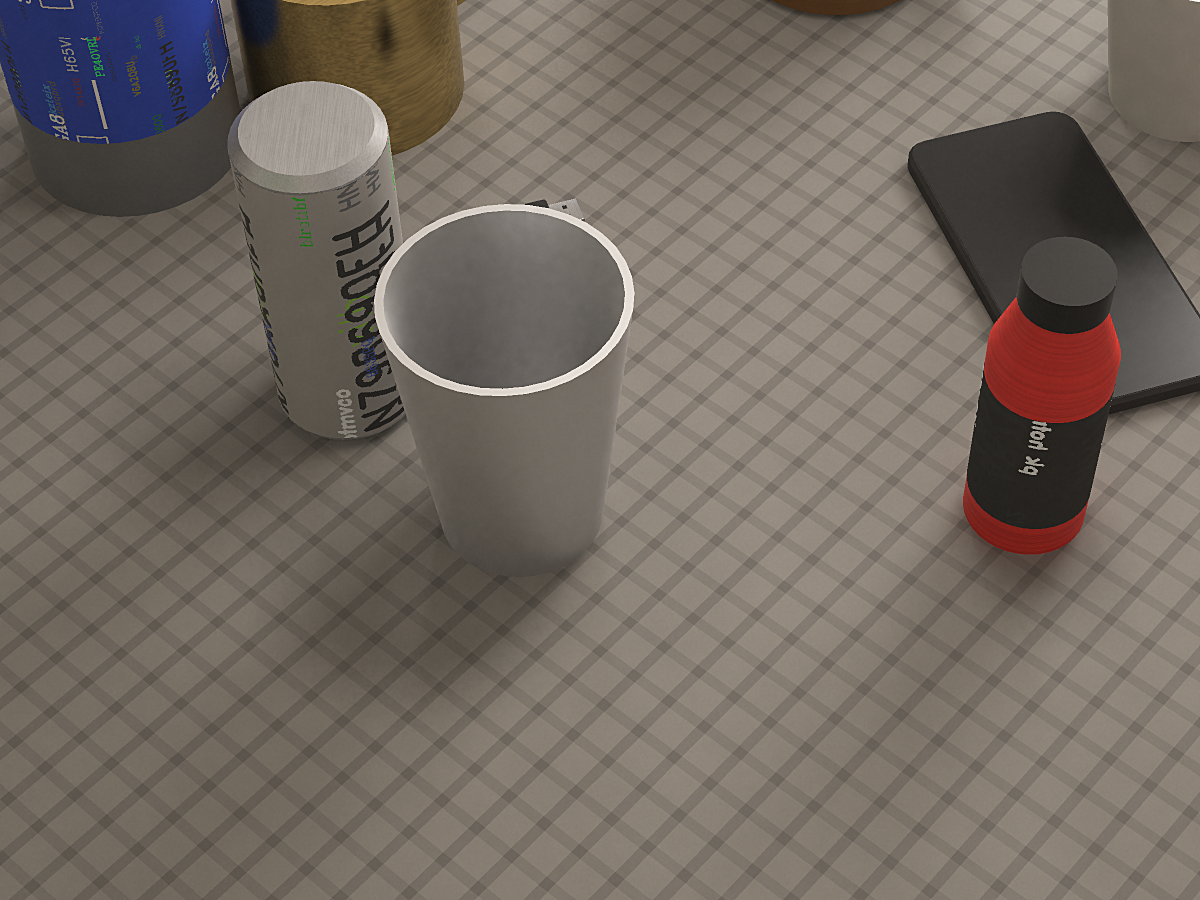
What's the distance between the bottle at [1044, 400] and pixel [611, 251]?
The 3D distance between the bottle at [1044, 400] and pixel [611, 251] comes to 14.8 centimeters.

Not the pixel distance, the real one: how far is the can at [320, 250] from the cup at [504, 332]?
Taking depth into account, the can at [320, 250] and the cup at [504, 332] are 7.3 centimeters apart.

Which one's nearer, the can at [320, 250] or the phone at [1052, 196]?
Of the can at [320, 250] and the phone at [1052, 196], the one in front from the camera's view is the can.

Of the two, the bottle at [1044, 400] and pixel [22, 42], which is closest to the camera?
Checking the bottle at [1044, 400] against pixel [22, 42], the one with less depth is the bottle at [1044, 400].

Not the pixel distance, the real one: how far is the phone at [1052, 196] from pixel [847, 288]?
Measured in 3D, the distance from the phone at [1052, 196] to pixel [847, 288] is 9.2 centimeters.

